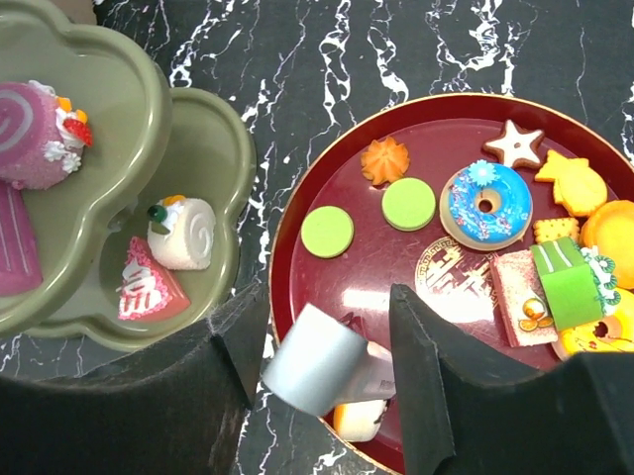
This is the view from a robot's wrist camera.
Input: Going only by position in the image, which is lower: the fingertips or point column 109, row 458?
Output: Point column 109, row 458
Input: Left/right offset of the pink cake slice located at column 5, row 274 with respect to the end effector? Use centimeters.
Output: 18.2 cm left
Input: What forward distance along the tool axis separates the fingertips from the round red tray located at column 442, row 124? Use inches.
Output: Roughly 9.3 in
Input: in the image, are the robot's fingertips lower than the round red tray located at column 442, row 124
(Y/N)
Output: Y
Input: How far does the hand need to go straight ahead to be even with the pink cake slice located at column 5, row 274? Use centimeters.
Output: Roughly 5.7 cm
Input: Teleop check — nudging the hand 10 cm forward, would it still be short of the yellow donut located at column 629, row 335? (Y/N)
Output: N
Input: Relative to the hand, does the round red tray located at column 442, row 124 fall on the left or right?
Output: Right
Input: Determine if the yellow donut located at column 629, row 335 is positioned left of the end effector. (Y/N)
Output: N
